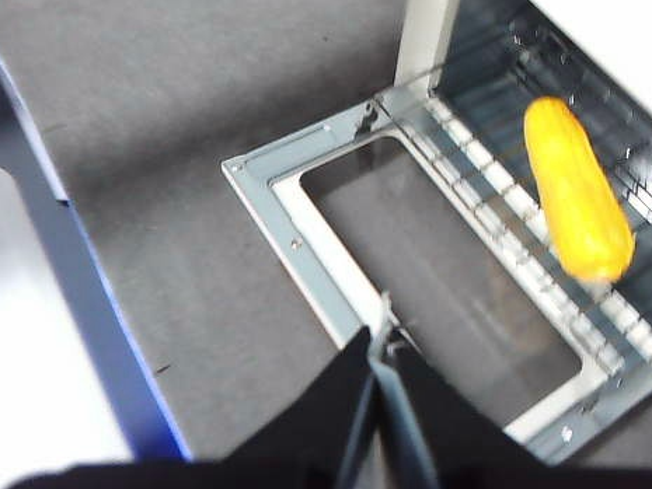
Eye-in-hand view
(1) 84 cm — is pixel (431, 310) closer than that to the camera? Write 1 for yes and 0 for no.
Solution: 1
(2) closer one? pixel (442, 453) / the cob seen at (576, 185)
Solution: Pixel (442, 453).
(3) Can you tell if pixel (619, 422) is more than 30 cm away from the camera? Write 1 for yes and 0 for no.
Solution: 1
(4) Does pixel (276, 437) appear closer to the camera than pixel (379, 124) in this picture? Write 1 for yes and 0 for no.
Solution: 1
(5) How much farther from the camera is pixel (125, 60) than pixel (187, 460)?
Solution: 14.9 cm.
